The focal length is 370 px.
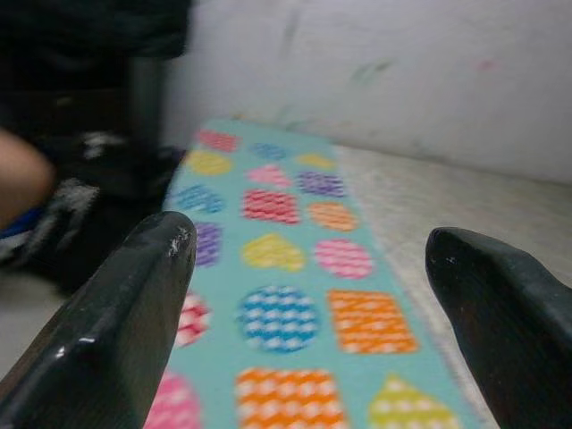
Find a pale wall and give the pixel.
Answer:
(375, 72)

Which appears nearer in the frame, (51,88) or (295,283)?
(295,283)

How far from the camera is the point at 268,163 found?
1088mm

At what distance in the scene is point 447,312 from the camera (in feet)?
0.298

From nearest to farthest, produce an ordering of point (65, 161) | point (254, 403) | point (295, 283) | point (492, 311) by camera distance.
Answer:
point (492, 311)
point (254, 403)
point (295, 283)
point (65, 161)

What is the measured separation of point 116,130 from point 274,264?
0.609 meters

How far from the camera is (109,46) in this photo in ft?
2.792

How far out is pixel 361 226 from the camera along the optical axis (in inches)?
35.19

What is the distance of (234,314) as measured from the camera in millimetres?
571

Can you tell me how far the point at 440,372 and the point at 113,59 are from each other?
958mm

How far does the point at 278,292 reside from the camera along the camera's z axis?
63.4cm

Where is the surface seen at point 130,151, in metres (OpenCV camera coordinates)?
(-0.441, -0.172, 1.018)

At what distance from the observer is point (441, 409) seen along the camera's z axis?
0.496 m

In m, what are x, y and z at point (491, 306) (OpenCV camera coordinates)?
(0.041, 0.019, 0.072)

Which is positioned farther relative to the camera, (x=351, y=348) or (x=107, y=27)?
(x=107, y=27)

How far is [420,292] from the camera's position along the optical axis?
2.357 feet

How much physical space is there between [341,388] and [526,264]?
19.00 inches

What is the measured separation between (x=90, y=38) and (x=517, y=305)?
1.012m
